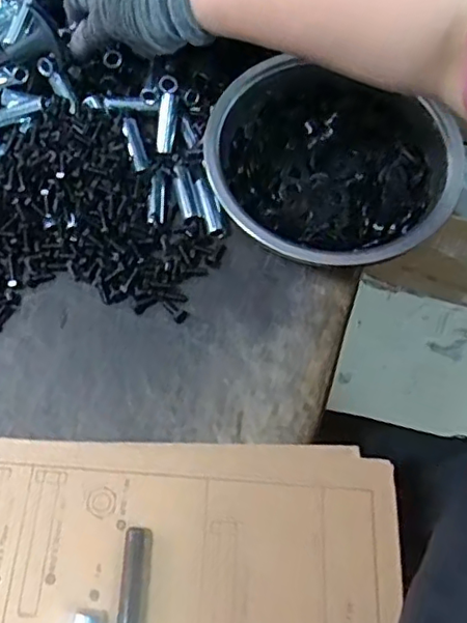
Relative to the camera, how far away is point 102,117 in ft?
1.599

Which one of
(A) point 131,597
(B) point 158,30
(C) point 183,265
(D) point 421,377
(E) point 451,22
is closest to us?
(E) point 451,22

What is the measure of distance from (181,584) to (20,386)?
0.169 meters

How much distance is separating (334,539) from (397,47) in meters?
0.280

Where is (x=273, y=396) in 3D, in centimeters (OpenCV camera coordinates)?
(2.5, 5.4, 42.6)

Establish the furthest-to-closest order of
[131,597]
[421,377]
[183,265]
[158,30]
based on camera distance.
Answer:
[421,377]
[183,265]
[158,30]
[131,597]

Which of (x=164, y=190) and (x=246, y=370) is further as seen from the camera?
(x=164, y=190)

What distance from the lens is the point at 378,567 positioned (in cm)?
37.1

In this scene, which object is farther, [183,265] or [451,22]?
[183,265]

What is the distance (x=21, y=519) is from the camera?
1.251 ft

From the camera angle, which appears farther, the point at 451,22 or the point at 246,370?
the point at 246,370

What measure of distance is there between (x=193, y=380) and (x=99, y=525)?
0.108m

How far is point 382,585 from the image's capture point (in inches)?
14.50

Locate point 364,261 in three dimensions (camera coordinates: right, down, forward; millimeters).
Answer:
(84, -35, 405)

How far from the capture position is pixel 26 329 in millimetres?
451

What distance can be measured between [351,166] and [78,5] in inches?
9.46

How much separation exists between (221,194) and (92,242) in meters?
0.111

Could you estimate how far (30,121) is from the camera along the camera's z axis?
1.624 feet

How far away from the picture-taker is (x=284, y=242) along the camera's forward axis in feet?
1.337

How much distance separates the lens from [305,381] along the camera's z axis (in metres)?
0.432

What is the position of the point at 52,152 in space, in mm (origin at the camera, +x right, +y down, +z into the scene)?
(-140, -123, 455)

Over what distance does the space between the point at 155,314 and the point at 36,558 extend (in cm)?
17.0

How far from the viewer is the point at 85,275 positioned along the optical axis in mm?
460
